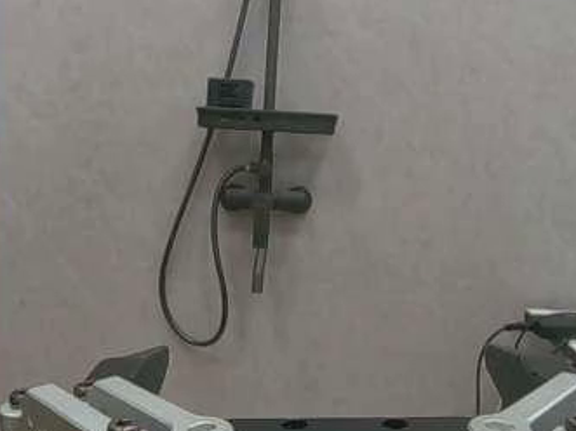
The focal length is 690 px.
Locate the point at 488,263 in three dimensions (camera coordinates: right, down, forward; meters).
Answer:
(0.443, 0.107, 1.517)

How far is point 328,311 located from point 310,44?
0.59m

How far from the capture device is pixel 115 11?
147.6 centimetres

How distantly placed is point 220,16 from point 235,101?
0.22 meters

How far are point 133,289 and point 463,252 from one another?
0.74 metres

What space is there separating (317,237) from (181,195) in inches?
12.35

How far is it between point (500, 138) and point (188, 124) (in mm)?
679

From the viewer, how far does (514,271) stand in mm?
1517

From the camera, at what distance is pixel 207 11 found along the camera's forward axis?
1.47m

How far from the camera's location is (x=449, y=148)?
1.49 metres

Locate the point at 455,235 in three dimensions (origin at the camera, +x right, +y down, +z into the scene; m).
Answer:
(0.369, 0.045, 1.512)

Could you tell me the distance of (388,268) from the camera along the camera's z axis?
1.52 metres

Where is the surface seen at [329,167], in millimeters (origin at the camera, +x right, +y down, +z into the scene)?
(92, -104, 1502)

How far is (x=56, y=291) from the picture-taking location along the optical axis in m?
1.55

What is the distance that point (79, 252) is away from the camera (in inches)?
60.60

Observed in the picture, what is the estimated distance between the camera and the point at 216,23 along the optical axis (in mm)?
1473

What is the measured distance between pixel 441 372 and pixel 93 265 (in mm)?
819

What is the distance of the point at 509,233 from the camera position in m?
1.51
